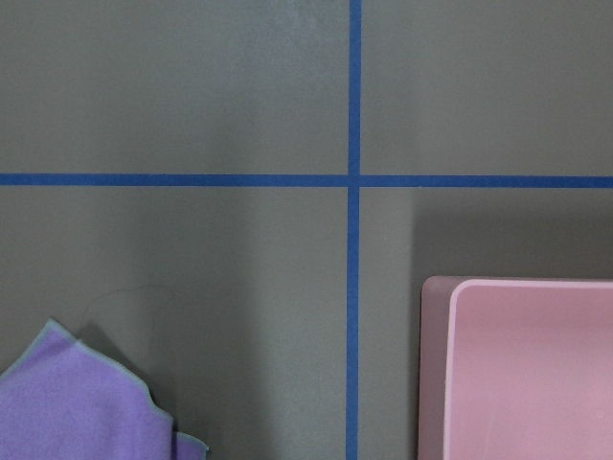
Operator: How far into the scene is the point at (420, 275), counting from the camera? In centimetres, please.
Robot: 37.3 centimeters
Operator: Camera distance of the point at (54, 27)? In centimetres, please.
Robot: 37.0 centimeters
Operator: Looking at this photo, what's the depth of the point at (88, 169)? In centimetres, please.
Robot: 37.1 centimeters
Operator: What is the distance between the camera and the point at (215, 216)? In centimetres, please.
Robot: 37.2 centimeters
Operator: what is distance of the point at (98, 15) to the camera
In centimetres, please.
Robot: 37.0 centimeters
